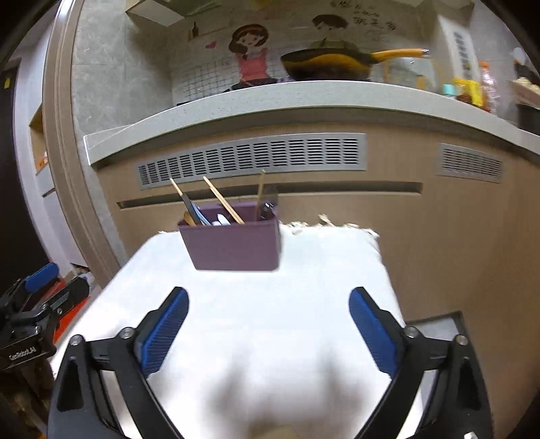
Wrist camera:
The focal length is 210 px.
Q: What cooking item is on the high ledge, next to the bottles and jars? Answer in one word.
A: Pan
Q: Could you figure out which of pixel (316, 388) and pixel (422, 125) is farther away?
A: pixel (422, 125)
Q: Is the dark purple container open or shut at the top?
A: It is open at the top.
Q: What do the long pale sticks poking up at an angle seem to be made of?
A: They seem to be made of wood.
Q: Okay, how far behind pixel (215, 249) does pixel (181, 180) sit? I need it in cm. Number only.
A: 11.1
